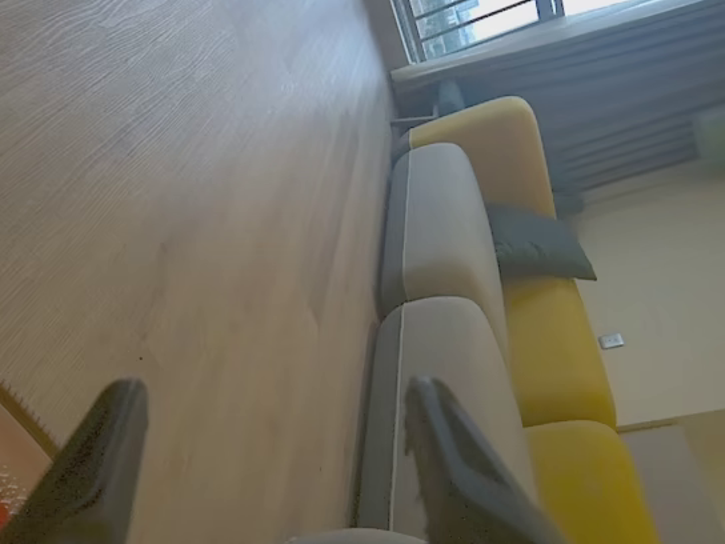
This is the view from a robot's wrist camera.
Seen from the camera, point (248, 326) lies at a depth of 3.9 feet.
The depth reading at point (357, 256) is 6.8 feet.
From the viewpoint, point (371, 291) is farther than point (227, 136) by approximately 2.5 feet.
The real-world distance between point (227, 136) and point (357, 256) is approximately 2.7 feet.
